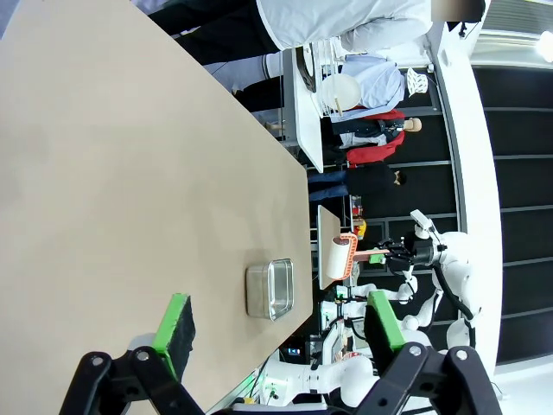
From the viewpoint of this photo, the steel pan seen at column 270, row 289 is 60.8 centimetres away.
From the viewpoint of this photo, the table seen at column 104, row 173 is 30.3 centimetres away.
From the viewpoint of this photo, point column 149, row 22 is 36.7 centimetres away.
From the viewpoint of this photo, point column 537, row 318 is 334.5 centimetres away.
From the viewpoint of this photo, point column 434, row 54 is 431.3 centimetres away.
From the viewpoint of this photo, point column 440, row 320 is 412.4 centimetres away.
